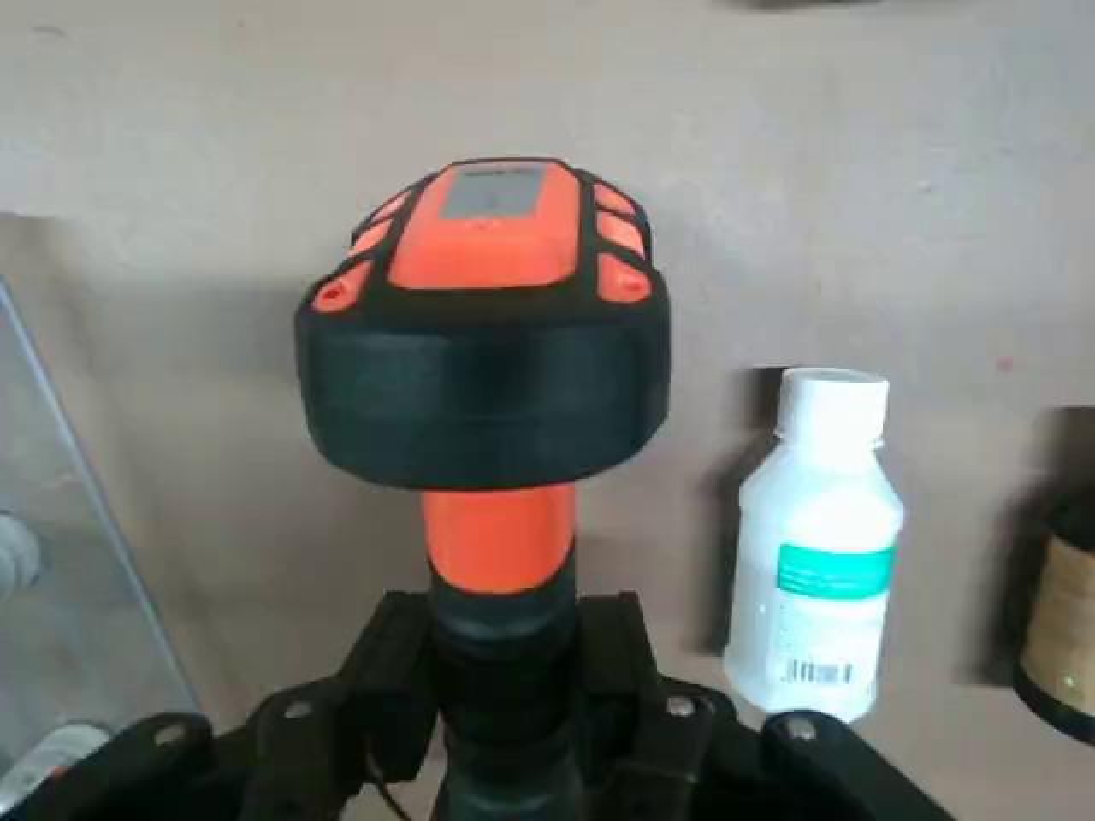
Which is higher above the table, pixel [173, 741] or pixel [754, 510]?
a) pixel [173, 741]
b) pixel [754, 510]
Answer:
a
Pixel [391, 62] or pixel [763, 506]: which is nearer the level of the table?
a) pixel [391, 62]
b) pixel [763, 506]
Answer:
a
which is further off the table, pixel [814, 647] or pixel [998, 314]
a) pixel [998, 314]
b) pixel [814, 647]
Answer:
b
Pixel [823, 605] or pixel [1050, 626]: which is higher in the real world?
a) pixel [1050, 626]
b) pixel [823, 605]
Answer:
b
